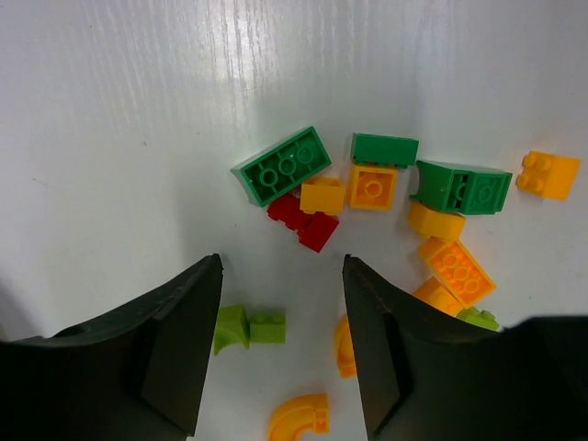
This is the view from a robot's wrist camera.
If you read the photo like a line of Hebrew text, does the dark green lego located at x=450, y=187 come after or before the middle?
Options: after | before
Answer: before
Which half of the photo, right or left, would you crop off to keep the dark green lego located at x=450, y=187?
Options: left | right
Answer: left
